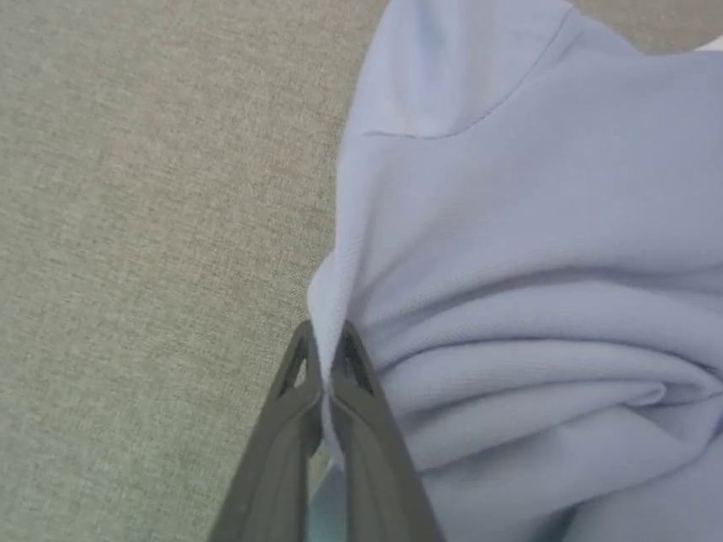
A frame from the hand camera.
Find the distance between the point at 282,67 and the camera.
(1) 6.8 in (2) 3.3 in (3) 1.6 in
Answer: 1
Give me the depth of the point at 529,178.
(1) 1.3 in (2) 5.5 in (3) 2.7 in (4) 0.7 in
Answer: 2
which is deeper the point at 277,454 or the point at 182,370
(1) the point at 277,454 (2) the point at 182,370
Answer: 2
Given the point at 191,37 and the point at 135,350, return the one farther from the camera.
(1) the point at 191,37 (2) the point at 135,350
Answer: 1
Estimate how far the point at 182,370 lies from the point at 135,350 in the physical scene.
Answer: 0.7 in
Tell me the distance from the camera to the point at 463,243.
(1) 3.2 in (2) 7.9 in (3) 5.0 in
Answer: 3
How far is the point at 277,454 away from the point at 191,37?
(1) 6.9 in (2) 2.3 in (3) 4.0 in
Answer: 1
